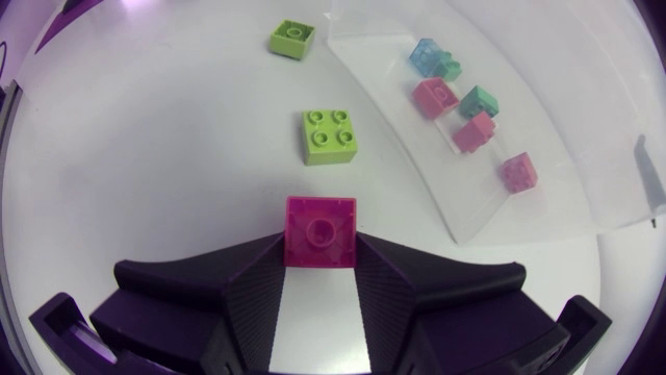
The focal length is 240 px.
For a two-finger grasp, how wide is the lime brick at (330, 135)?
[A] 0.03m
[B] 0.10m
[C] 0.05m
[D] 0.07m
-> A
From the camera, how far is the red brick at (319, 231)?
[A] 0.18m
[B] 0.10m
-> B
